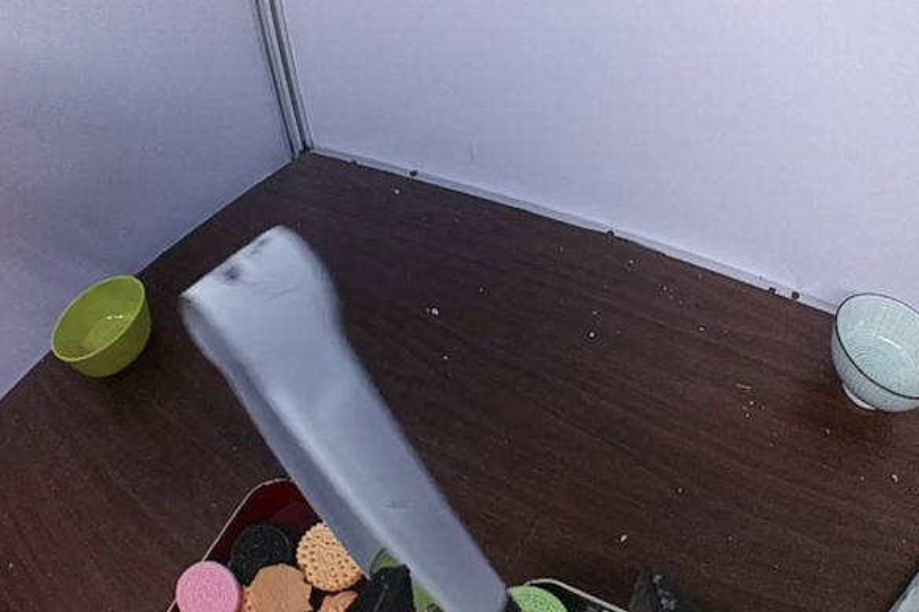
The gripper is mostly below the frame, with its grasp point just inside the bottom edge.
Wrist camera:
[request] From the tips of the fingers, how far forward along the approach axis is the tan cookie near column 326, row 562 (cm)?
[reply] 14.0 cm more.
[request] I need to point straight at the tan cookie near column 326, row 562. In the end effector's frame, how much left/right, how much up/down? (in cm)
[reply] It's 11.6 cm to the left and 17.5 cm down in the gripper's frame.
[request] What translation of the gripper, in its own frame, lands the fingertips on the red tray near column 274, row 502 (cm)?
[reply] In the end effector's own frame, reaching the red tray near column 274, row 502 takes a move of 16.4 cm to the left, 16.7 cm down and 18.0 cm forward.
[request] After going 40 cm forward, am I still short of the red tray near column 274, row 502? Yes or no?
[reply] No.
